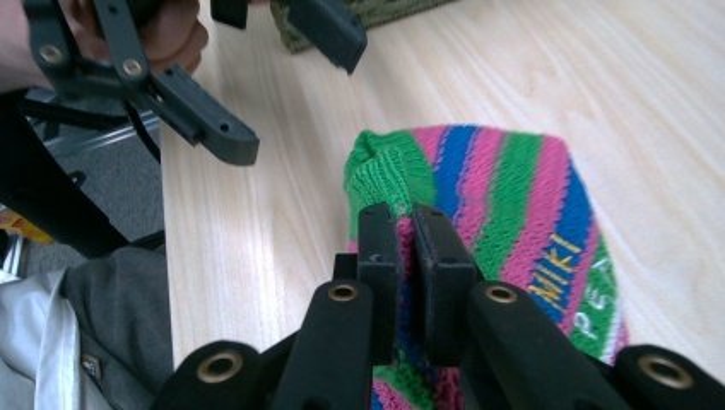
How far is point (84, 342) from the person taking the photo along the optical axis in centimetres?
28.6

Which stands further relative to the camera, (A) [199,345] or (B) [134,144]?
(B) [134,144]

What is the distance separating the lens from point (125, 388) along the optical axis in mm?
270

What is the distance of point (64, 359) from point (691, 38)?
1.536 ft

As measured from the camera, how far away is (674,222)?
17.6cm

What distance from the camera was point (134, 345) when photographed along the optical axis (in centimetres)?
29.3

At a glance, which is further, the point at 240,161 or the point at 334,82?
the point at 334,82

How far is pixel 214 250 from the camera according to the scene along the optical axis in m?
0.211

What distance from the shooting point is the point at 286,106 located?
25.3 centimetres

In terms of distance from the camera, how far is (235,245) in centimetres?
21.0

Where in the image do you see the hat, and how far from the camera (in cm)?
(515,195), 16.4 cm

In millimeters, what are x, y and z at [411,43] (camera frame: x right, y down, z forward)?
(35, -115, 261)

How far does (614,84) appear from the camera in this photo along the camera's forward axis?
0.217 meters

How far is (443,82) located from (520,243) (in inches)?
5.24

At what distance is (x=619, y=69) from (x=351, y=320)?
245 millimetres

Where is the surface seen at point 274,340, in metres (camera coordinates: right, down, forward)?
(-0.043, 0.066, 0.183)

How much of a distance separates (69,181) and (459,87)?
451 mm

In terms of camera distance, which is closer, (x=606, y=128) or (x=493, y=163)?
(x=493, y=163)
